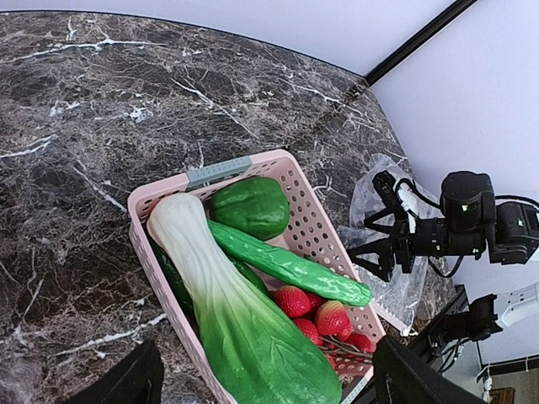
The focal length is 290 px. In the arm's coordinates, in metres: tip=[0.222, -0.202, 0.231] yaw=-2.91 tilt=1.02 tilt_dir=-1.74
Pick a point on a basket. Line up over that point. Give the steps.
Basket: at (309, 236)
Where the gripper would land: (152, 341)
Gap right in the image ≈ 0.174 m
Gap up in the image ≈ 0.136 m
Image right, in the arm's axes = (cos(yaw), sin(yaw)) = (cos(-2.91), sin(-2.91)) = (-0.973, -0.230)
Image up, in the arm's axes = (-sin(yaw), cos(yaw)) = (0.230, -0.973)
Move = gap right × image right + gap up × image up = 0.174 × (-0.973, -0.230) + 0.136 × (0.230, -0.973) = (-0.138, -0.172) m
New position = tip + move = (0.222, -0.202) + (-0.138, -0.172) = (0.084, -0.374) m
Length of the move = √((-0.138)² + (-0.172)²) = 0.221 m
Already lined up (within 0.02 m)? 0.221 ≥ 0.02, so no
